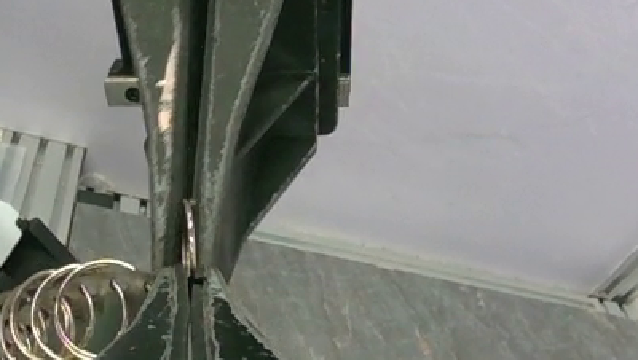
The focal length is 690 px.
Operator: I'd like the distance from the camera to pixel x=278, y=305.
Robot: about 68.1 cm
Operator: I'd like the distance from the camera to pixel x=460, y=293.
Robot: about 81.4 cm
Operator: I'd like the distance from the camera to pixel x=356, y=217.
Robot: about 85.2 cm
